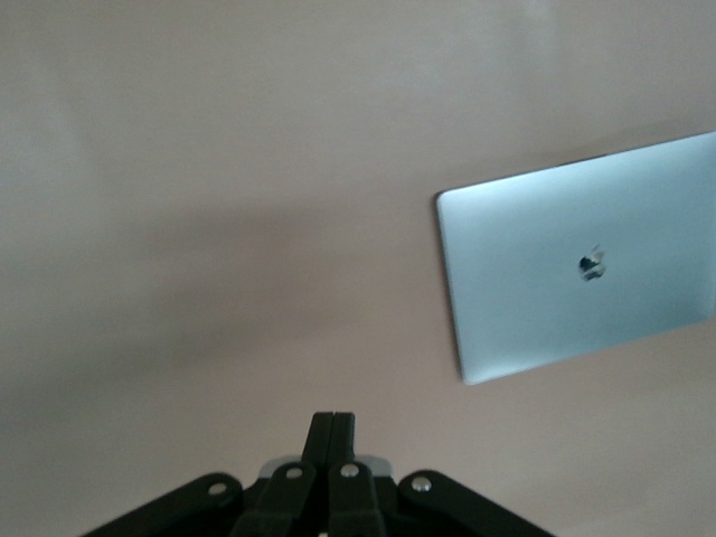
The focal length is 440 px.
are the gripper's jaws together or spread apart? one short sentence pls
The gripper's jaws are together.
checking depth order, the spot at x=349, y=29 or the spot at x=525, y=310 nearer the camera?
the spot at x=349, y=29
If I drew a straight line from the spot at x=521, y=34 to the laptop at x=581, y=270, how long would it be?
about 23.7 cm
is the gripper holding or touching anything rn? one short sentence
No, the gripper isn't holding or touching anything.
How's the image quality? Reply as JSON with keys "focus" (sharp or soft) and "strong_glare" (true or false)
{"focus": "soft", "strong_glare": false}
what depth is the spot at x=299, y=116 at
about 37.3 cm
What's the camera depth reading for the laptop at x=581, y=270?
about 45.1 cm
